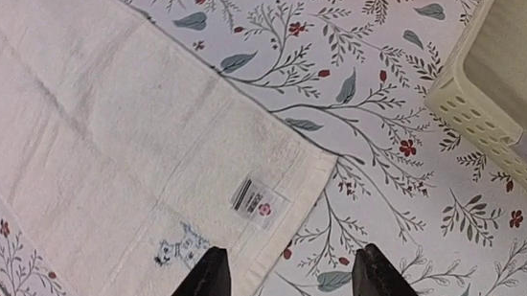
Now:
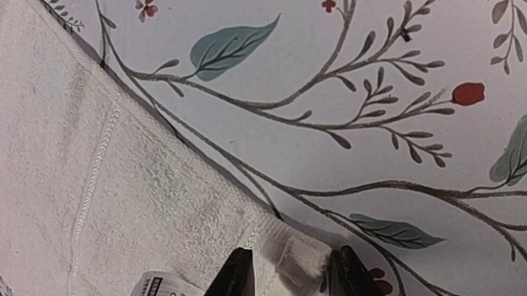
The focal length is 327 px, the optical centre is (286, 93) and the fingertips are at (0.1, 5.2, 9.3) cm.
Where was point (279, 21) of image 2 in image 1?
[257, 52]
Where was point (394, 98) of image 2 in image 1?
[298, 75]
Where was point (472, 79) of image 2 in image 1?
[325, 68]
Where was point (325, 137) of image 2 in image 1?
[274, 90]
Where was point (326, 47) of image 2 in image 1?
[273, 60]
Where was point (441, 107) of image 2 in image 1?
[314, 78]
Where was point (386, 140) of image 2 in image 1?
[296, 90]
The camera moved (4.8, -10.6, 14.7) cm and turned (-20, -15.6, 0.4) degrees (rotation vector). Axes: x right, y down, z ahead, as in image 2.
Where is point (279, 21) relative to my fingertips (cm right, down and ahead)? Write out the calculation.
Match in image 1: (257, 52)
Lens distortion: small
Corrected for the turn = (257, 52) rotated by (20, 15.6, -0.4) degrees = (349, -77)
Shift in y = -77 - 21 = -98 px
Pixels from centre = -77 - 93 = -170 px
Depth = (focal length * move down - pixels from centre * move ahead) / shift = (327 * (-10.6) - (-170) * 14.7) / (-98) = (-3466.2 - (-2499)) / (-98) = -967.2 / (-98) = 9.9 cm
Right of the camera = (x - centre x) * depth / focal length = (279 - 286) * 9.9 / 327 = -0.2 cm
Down from the camera = (y - centre y) * depth / focal length = (21 - 93) * 9.9 / 327 = -2.2 cm
Offset = (right, down, depth) - fingertips = (-0.2, -2.2, 9.9) - (0.1, 5.2, 9.3) = (-0.3, -7.4, 0.6) cm
If I closed now, would that point be between the fingertips? no
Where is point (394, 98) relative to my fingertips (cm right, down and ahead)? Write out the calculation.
Match in image 1: (298, 75)
Lens distortion: small
Corrected for the turn = (298, 75) rotated by (20, 15.6, -0.4) degrees = (396, -52)
Shift in y = -52 - 98 = -150 px
Pixels from centre = -52 - 93 = -145 px
Depth = (focal length * move down - pixels from centre * move ahead) / shift = (327 * (-10.6) - (-145) * 14.7) / (-150) = (-3466.2 - (-2131.5)) / (-150) = -1334.7 / (-150) = 8.9 cm
Right of the camera = (x - centre x) * depth / focal length = (394 - 286) * 8.9 / 327 = 2.9 cm
Down from the camera = (y - centre y) * depth / focal length = (98 - 93) * 8.9 / 327 = 0.1 cm
Offset = (right, down, depth) - fingertips = (2.9, 0.1, 8.9) - (0.1, 5.2, 9.3) = (2.8, -5.1, -0.4) cm
If I closed now, would that point be between the fingertips? no
